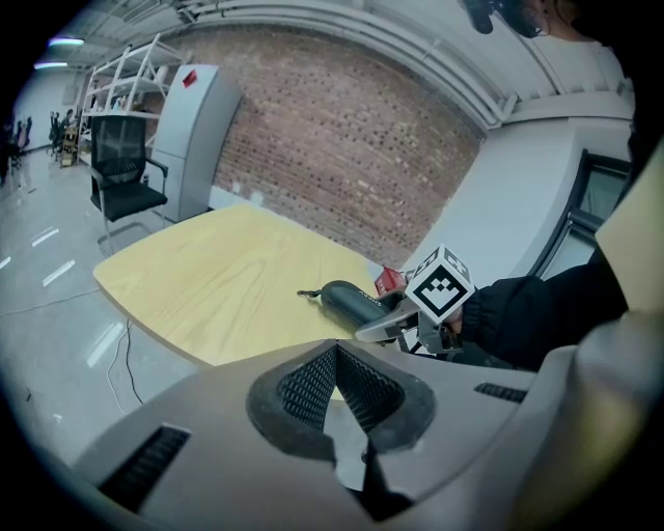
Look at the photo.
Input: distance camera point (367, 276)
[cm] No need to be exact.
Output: 55 cm
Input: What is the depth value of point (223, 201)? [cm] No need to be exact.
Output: 159 cm
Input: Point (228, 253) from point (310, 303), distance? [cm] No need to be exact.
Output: 21 cm
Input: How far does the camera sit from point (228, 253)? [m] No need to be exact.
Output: 0.31 m
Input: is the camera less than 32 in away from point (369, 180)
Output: No
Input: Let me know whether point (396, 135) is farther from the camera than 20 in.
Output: Yes
